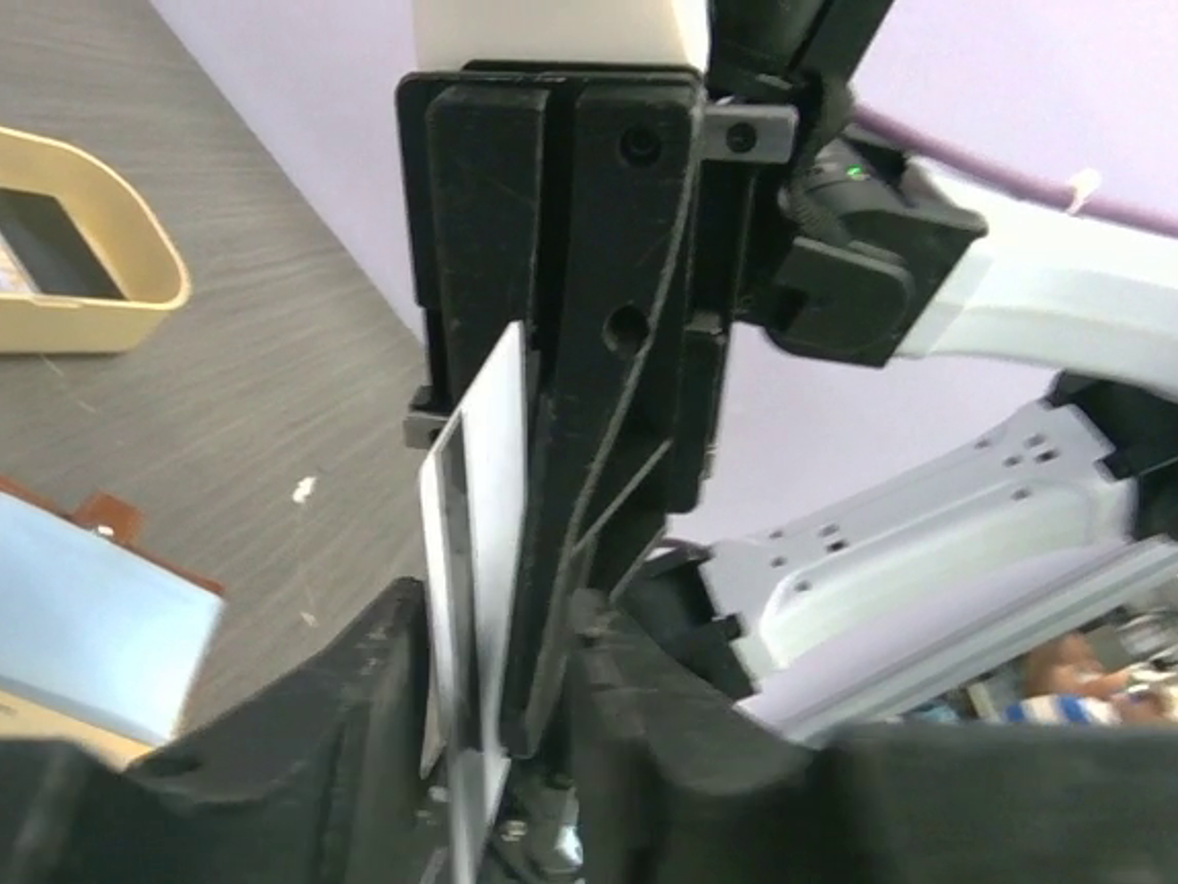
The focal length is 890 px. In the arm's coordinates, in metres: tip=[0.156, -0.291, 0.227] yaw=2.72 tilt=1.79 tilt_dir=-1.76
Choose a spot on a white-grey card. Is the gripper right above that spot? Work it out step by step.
White-grey card: at (475, 462)
Spot straight below the gripper: (494, 604)
Gap right in the picture ≈ -0.023 m
Gap up in the picture ≈ -0.003 m
Picture right, in the arm's axes = (cos(yaw), sin(yaw)) = (cos(2.72), sin(2.72)) = (-0.912, 0.409)
Picture up, in the arm's axes = (-sin(yaw), cos(yaw)) = (-0.409, -0.912)
Move = gap right × picture right + gap up × picture up = -0.023 × (-0.912, 0.409) + (-0.003) × (-0.409, -0.912) = (0.022, -0.007) m
Target = tip + move = (0.156, -0.291) + (0.022, -0.007) = (0.178, -0.298) m
Distance to move = √(0.022² + (-0.007)²) = 0.023 m
Lined up (within 0.02 m)? 0.023 ≥ 0.02, so no
